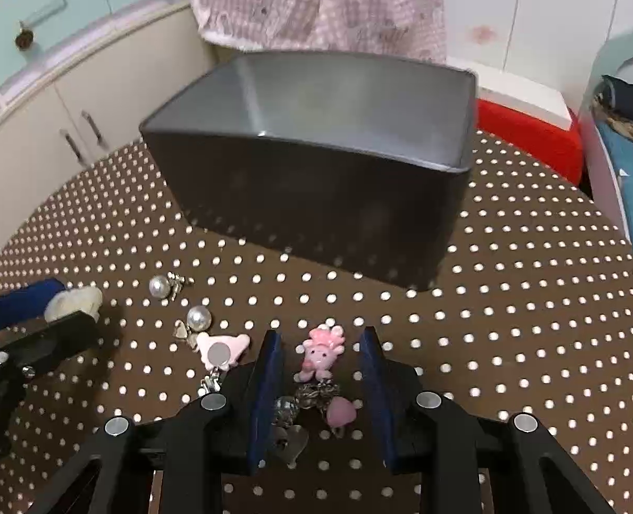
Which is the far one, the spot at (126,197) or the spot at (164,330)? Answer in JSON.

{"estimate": "spot at (126,197)"}

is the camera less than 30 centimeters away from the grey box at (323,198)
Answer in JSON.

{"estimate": true}

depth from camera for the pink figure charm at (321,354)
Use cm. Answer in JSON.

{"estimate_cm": 12.1}

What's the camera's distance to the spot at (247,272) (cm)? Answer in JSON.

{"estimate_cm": 15.6}

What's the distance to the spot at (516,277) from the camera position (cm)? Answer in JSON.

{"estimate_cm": 13.8}

